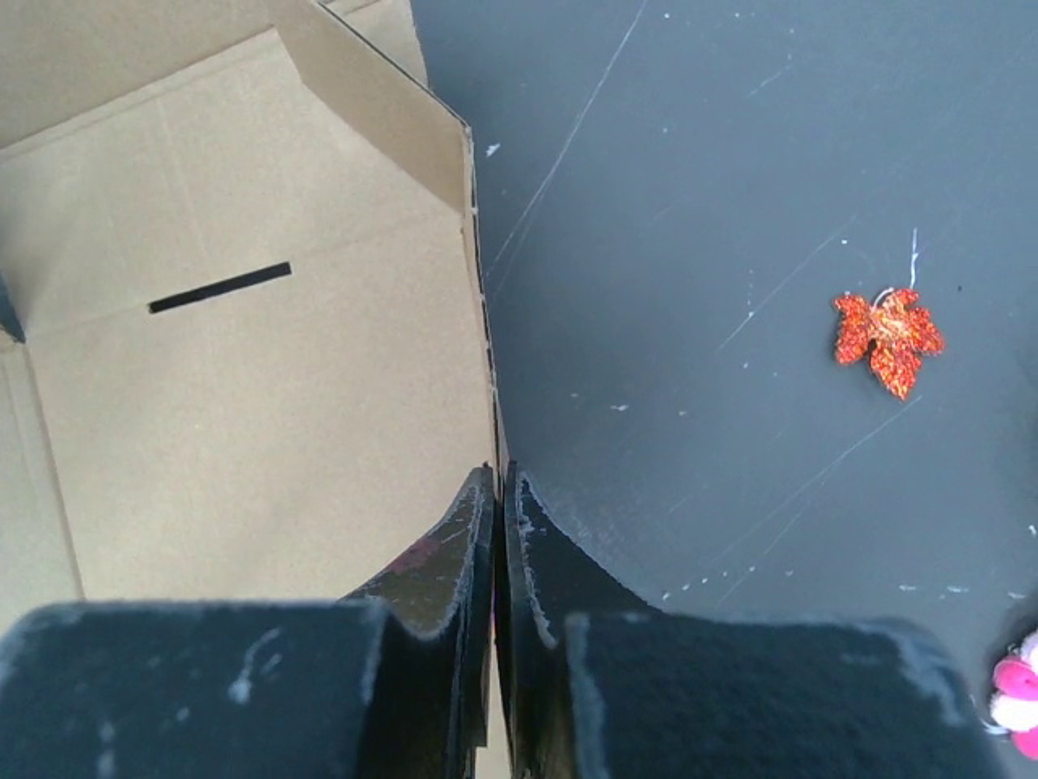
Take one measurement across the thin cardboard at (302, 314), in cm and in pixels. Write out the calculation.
Actual size ≈ 17.0 cm
Opposite edges: (18, 314), (484, 314)
Size in pixels = 484 - 18 = 466 px
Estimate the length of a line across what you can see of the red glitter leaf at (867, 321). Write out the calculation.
Actual size ≈ 4.1 cm
Opposite edges: (833, 302), (922, 353)
Size in pixels = √((922 - 833)² + (353 - 302)²) = 103 px
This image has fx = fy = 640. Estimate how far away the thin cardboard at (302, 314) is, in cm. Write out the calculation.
Depth = focal length · actual size / size in pixels = 640 · 17.0 / 466 = 23.3 cm
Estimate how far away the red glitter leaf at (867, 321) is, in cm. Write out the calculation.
Depth = focal length · actual size / size in pixels = 640 · 4.1 / 103 = 25.5 cm
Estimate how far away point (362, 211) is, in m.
0.230
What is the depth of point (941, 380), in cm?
26.4
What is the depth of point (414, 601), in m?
0.076
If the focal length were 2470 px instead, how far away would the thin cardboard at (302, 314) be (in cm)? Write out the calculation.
Depth = focal length · actual size / size in pixels = 2470 · 17.0 / 466 = 90.1 cm
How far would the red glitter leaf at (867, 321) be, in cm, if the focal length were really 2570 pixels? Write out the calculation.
Depth = focal length · actual size / size in pixels = 2570 · 4.1 / 103 = 102.3 cm
